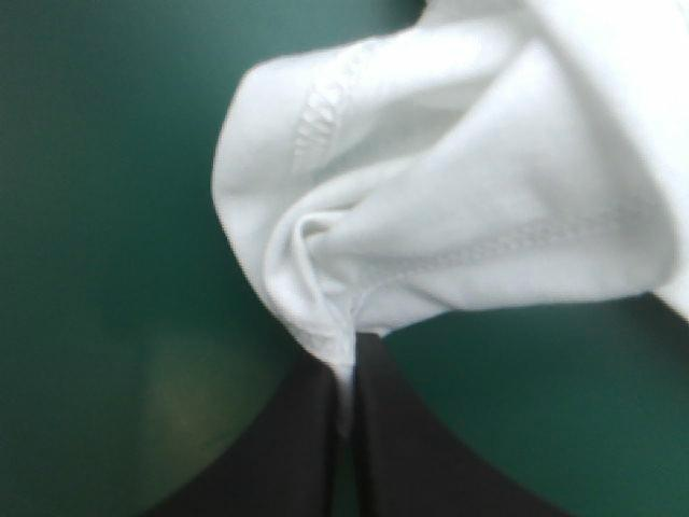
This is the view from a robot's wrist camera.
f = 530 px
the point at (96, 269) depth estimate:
118 millimeters
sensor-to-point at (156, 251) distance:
117 millimeters
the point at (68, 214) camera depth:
116 millimeters
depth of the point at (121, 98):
112 millimeters
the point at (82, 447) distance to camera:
124 millimeters
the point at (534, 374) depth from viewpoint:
122 millimeters
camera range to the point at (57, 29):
109 millimeters
